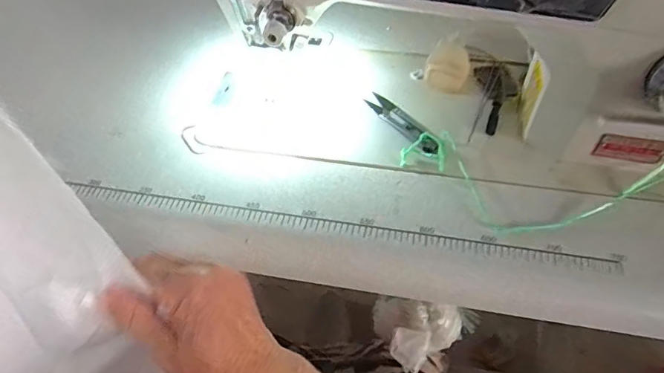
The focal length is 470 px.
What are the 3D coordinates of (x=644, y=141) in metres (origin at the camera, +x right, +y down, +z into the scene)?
(0.260, -0.037, 0.393)

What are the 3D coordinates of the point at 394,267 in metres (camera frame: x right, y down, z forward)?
(0.050, 0.064, 0.376)

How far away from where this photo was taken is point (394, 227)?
1.277 ft

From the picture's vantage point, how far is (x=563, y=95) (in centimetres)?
39.0

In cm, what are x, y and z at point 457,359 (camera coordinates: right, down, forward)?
(24.0, 33.1, 90.7)

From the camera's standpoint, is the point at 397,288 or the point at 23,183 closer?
the point at 23,183

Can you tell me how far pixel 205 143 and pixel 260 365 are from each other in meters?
0.24

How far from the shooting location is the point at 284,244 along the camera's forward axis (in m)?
0.39

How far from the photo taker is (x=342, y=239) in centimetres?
38.4

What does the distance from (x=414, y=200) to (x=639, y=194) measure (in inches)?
7.38

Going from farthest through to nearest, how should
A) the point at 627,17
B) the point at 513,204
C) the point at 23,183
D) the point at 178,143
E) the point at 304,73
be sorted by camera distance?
the point at 304,73 > the point at 178,143 > the point at 513,204 > the point at 627,17 > the point at 23,183

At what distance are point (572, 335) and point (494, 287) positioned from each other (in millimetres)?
661

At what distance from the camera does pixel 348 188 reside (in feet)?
1.36

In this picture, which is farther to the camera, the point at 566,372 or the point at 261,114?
the point at 566,372

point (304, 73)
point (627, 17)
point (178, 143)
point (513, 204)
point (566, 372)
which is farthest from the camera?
point (566, 372)

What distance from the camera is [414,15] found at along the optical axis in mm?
560

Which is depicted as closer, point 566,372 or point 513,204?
point 513,204

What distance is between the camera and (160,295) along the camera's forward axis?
0.897ft

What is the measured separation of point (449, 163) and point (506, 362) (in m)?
0.66

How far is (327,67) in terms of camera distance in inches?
20.40

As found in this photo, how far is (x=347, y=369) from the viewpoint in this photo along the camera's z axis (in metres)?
0.55

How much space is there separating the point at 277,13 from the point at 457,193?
0.21 metres

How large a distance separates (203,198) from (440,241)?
0.20 m
